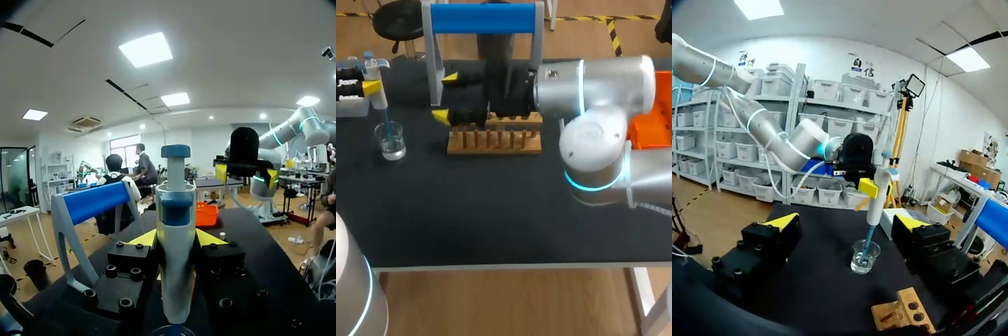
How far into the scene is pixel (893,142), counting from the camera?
1.66 m
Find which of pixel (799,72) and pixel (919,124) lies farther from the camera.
Pixel (919,124)
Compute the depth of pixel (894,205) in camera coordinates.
1.62 m
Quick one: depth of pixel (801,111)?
1.84 m
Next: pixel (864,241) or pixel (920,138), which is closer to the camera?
Pixel (864,241)
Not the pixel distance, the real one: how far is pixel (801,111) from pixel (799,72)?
0.56 m
